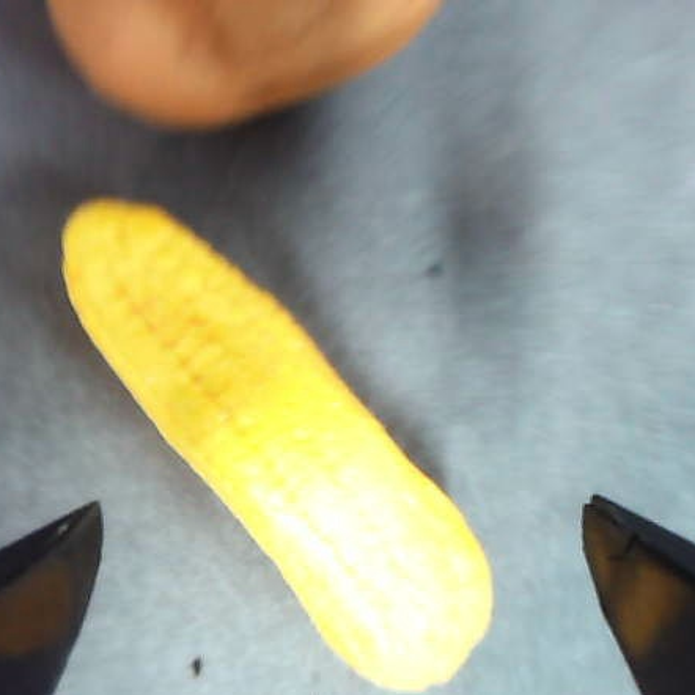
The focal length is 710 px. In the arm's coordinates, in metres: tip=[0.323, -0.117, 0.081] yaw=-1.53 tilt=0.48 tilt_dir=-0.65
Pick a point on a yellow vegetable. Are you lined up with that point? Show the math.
Yellow vegetable: pixel (381, 558)
Spot straight below the gripper: (311, 502)
Offset right in the image ≈ 0.015 m
Offset up in the image ≈ -0.014 m
Image right, in the arm's axes = (cos(yaw), sin(yaw)) = (cos(-1.53), sin(-1.53)) = (0.041, -0.999)
Image up, in the arm's axes = (-sin(yaw), cos(yaw)) = (0.999, 0.041)
Move = offset right × image right + offset up × image up = 0.015 × (0.041, -0.999) + (-0.014) × (0.999, 0.041) = (-0.013, -0.016) m
New position = tip + move = (0.323, -0.117) + (-0.013, -0.016) = (0.310, -0.133) m
Length of the move = √((-0.013)² + (-0.016)²) = 0.021 m
Lined up (within 0.02 m)? 0.021 ≥ 0.02, so no
